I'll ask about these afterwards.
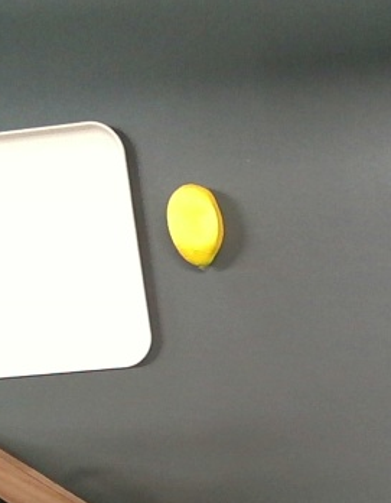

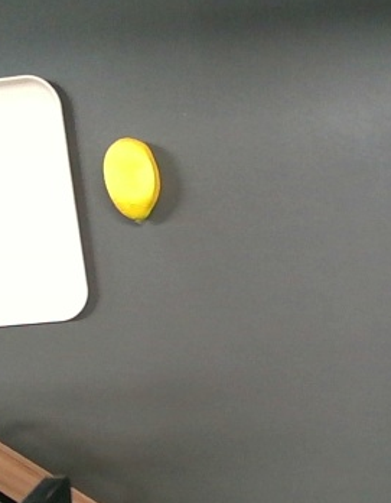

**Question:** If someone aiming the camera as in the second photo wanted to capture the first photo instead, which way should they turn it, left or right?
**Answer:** Left.

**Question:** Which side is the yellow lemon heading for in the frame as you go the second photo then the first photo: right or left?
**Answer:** Right.

